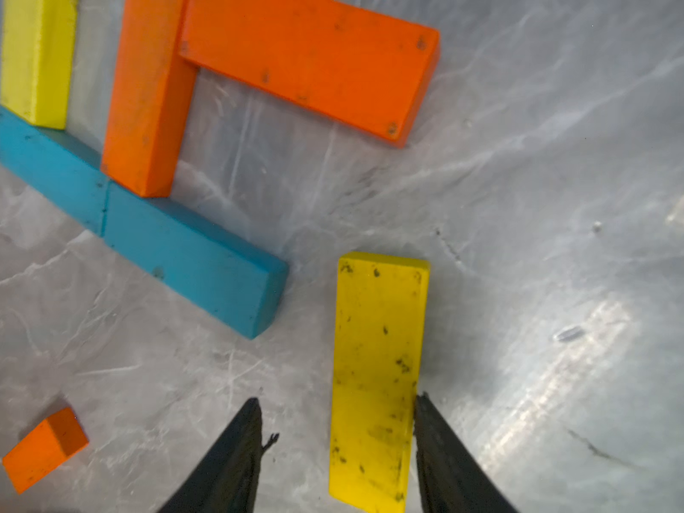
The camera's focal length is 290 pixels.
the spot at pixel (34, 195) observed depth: 174 mm.
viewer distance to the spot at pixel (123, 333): 166 mm.
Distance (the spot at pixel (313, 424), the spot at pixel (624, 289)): 122 mm.
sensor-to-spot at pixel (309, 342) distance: 124 mm.
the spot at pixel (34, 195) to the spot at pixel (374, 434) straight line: 233 mm.
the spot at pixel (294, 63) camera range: 93 mm.
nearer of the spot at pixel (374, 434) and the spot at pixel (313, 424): The spot at pixel (374, 434).
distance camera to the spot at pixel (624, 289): 85 mm.
